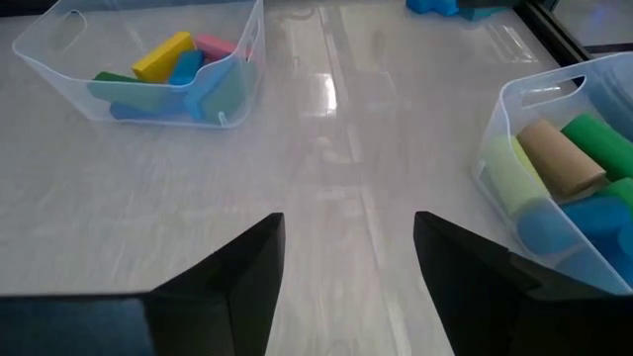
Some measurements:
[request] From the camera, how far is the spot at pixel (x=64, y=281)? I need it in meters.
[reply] I'd say 0.238 m.
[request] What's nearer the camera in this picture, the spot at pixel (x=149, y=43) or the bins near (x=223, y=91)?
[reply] The bins near (x=223, y=91) is nearer the lens.
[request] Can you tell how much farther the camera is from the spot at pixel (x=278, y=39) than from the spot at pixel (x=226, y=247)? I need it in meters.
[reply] Close to 0.336 m.
